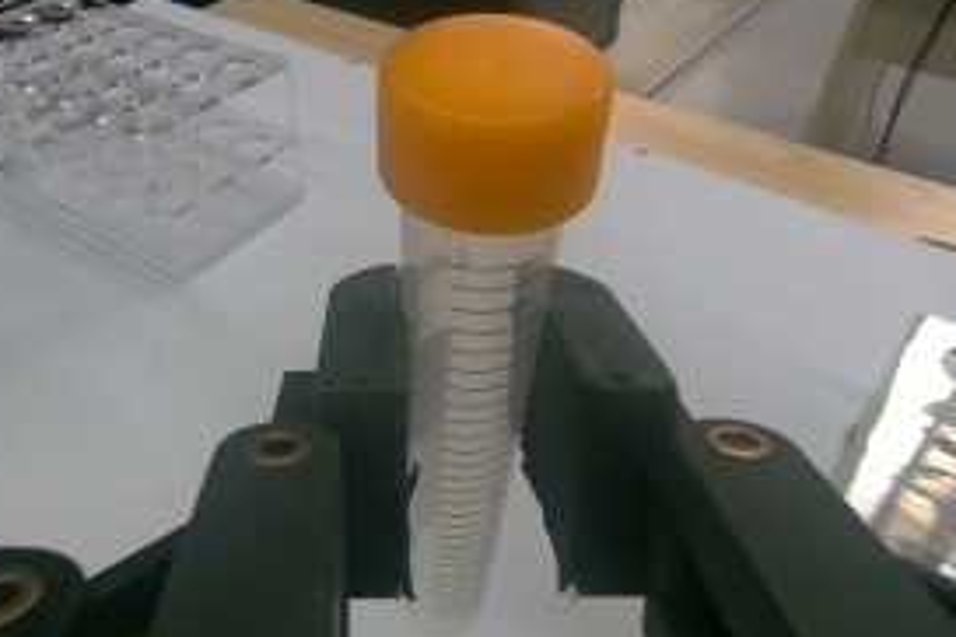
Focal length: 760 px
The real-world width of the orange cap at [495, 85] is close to 2 cm.
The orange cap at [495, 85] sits 6 cm from the camera.
